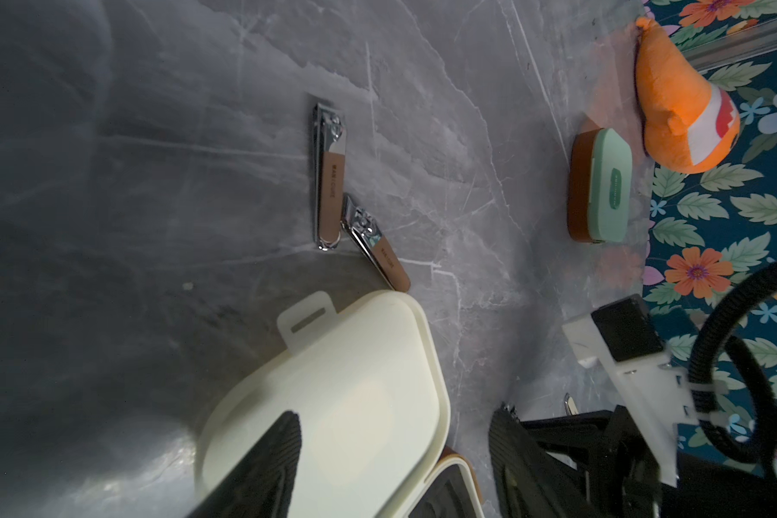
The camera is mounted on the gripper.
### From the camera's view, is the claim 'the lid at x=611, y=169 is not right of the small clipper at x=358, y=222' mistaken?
yes

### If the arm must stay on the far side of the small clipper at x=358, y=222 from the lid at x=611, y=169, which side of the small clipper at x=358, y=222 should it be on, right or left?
left

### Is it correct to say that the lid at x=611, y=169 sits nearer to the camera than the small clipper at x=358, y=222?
no

